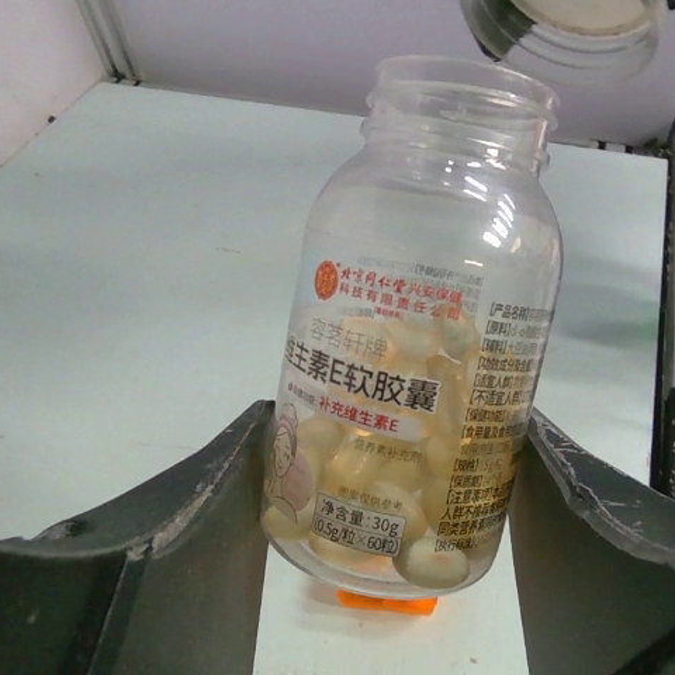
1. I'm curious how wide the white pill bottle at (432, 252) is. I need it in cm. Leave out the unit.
4.6
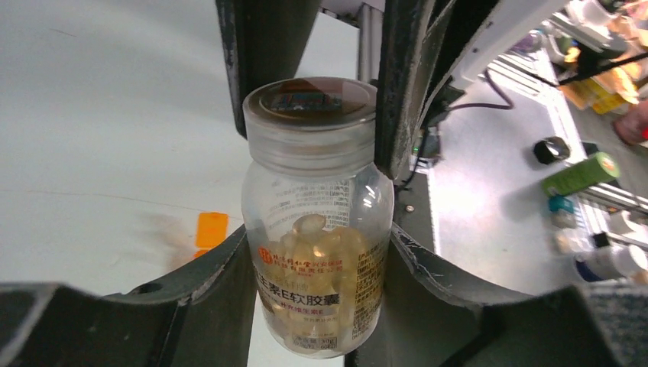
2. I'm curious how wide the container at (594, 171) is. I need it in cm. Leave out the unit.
4.3
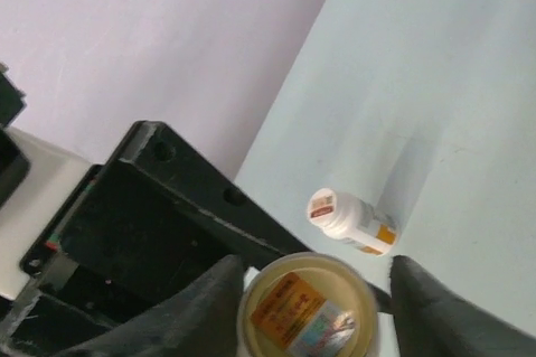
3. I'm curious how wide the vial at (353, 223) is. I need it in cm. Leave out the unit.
4.6
